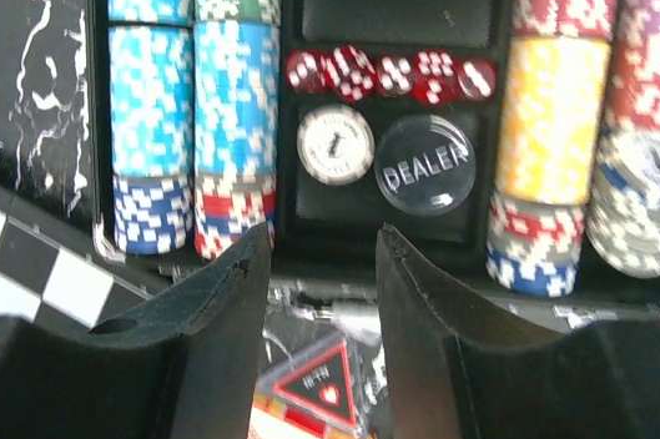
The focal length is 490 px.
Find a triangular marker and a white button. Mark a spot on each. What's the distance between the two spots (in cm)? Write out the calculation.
Triangular marker: pixel (327, 385), depth ≈ 28.1 cm
White button: pixel (334, 144), depth ≈ 25.3 cm
Offset in the image plane ≈ 13.8 cm
Depth offset = 28.1 - 25.3 = 2.8 cm
Total distance = √(offset in the image plane² + depth offset²) = √(13.8² + 2.8²) = 14.1 cm
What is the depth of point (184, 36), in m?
0.23
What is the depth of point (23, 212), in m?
0.28
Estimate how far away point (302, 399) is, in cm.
28.4
